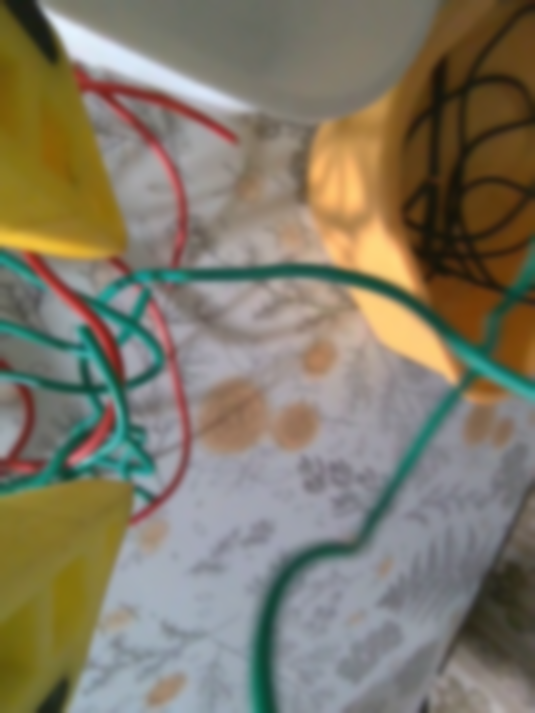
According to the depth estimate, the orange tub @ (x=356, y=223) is 16.3 cm from the camera.
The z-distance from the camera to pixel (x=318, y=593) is 28.6 cm.
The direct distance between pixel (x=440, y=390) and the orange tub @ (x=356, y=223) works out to 17.2 cm.
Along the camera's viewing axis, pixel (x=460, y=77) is 21.9 cm out.
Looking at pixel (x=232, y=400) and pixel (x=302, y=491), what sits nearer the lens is pixel (x=232, y=400).
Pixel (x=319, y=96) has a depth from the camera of 11.7 cm.
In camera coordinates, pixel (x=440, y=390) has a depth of 29.4 cm.
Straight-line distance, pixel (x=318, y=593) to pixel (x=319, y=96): 28.3 cm.
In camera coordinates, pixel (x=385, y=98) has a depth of 13.5 cm.
